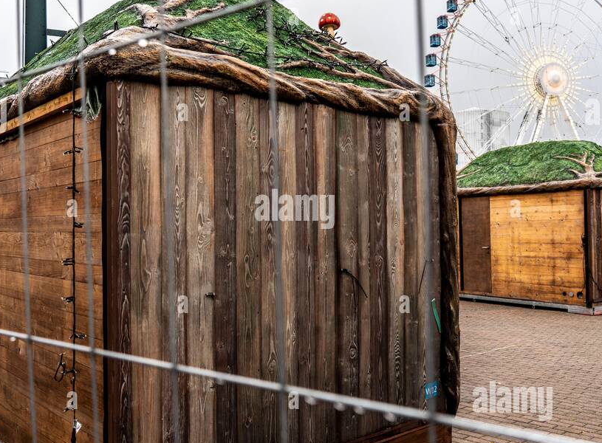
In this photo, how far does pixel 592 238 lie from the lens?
11552 mm

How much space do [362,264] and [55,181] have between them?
2.11 m

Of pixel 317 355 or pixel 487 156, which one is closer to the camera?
pixel 317 355

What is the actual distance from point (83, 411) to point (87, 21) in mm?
3378

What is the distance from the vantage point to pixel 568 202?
11.9 m

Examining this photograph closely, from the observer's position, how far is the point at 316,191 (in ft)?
12.7

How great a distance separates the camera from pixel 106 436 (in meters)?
2.99

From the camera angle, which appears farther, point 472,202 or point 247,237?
point 472,202

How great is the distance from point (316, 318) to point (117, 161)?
1.65m

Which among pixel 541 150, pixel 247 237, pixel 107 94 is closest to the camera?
pixel 107 94

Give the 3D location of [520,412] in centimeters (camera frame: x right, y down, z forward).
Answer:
(220, 191, 573)

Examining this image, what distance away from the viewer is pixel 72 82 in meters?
3.27

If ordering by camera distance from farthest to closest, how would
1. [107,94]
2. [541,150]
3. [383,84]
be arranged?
[541,150]
[383,84]
[107,94]

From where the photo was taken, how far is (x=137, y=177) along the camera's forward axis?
3090 millimetres

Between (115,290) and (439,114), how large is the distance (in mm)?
2740

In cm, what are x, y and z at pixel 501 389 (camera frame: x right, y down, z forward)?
(221, 185, 631)

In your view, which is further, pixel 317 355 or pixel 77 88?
pixel 317 355

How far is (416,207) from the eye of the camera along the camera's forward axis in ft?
14.6

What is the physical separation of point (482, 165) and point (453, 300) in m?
11.4

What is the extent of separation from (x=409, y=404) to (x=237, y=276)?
1.78 meters

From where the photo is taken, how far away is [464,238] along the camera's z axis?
1404 centimetres

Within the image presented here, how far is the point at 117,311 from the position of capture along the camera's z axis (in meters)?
3.00

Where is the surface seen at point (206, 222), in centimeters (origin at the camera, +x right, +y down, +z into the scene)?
(-55, 1, 336)
